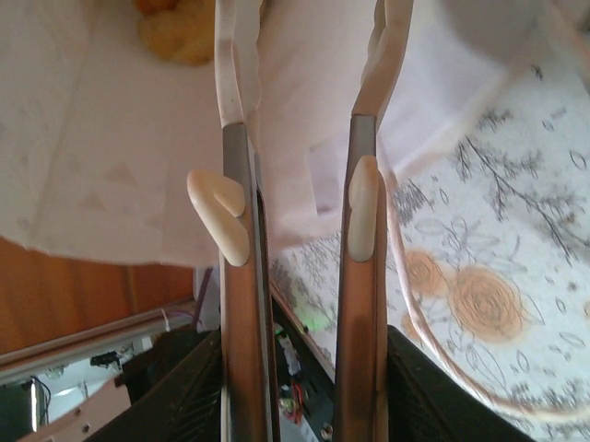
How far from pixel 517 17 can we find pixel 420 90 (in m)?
0.05

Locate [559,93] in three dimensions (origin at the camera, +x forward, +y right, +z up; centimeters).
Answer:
(13.8, 10.2, 5.1)

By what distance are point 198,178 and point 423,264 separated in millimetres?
166

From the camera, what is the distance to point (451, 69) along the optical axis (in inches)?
6.75

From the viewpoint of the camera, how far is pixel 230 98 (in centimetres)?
9.6

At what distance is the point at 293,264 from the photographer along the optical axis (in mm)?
349

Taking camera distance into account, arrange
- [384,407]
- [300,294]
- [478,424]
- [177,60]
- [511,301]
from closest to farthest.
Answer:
[478,424], [384,407], [511,301], [177,60], [300,294]

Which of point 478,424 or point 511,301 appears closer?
point 478,424

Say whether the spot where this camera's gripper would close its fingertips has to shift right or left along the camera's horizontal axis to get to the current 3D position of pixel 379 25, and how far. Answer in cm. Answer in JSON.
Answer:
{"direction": "right", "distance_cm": 2.0}

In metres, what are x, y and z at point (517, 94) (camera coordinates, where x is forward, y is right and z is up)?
(0.151, 0.094, 0.055)

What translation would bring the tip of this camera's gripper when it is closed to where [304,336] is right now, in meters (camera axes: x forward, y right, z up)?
(0.257, 0.006, -0.078)

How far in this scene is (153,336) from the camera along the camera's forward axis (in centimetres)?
66.9

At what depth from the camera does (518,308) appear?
168 mm

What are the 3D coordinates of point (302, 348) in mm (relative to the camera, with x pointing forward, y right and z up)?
(351, 6, -121)

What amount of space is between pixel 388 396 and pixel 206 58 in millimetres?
248

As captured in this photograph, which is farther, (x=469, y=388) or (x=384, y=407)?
(x=469, y=388)

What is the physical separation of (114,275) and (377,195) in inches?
24.27

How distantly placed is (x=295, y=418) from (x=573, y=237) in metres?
0.34

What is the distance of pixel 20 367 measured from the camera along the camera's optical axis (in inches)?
22.45

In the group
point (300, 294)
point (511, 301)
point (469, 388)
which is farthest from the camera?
point (300, 294)

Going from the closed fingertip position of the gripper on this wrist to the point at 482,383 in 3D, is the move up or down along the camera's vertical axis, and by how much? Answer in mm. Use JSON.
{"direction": "down", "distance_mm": 54}

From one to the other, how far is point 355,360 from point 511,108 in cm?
13.9

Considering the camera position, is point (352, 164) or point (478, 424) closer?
point (478, 424)

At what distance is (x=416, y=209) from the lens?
0.685ft

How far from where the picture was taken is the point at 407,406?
0.07 meters

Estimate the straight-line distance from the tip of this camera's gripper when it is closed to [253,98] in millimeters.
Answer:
69

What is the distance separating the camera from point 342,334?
0.243 ft
